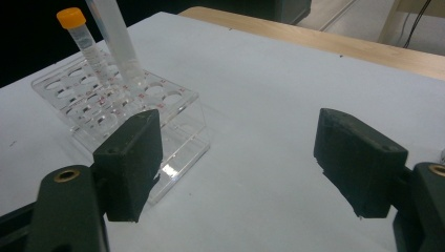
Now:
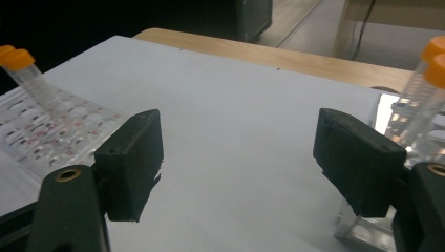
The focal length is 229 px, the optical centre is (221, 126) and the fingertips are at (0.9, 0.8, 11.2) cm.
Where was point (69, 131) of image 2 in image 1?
[131, 103]
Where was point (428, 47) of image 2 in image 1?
out of view
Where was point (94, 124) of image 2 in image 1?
[158, 97]
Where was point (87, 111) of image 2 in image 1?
[148, 83]
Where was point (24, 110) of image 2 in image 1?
[84, 78]
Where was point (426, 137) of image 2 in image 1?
out of view
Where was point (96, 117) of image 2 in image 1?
[158, 89]
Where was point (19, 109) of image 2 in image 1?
[79, 76]
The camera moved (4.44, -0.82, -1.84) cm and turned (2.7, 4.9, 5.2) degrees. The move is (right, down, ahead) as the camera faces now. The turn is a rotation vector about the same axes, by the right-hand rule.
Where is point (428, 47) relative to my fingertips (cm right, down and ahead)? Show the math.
In image 1: out of view, so can't triangulate
Estimated depth: about 14.0 cm
Right of the camera: about 12.8 cm
Down from the camera: about -4.9 cm
Offset = (right, down, depth) - fingertips = (12.8, -4.9, 14.0) - (0.9, 0.8, 11.2) = (11.9, -5.7, 2.8) cm
Would the fingertips close on that exact spot? no
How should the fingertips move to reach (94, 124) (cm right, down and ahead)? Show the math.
In image 1: (158, 97)
Lens distortion: small
Corrected for the turn = (158, 97) rotated by (-2.7, -4.9, -5.2) degrees = (135, 114)
Parallax in x = 135 - 94 = 41 px
Pixels from centre = 135 - 221 = -86 px
Depth = (focal length * move right - pixels from centre * move ahead) / parallax = (229 * 4.44 - (-86) * (-1.84)) / 41 = (1016.76 - 158.24) / 41 = 858.52 / 41 = 20.9 cm
Right of the camera: about -11.7 cm
Down from the camera: about -0.2 cm
Offset = (right, down, depth) - fingertips = (-11.7, -0.2, 20.9) - (0.9, 0.8, 11.2) = (-12.6, -1.0, 9.7) cm
Would the fingertips close on that exact spot? no
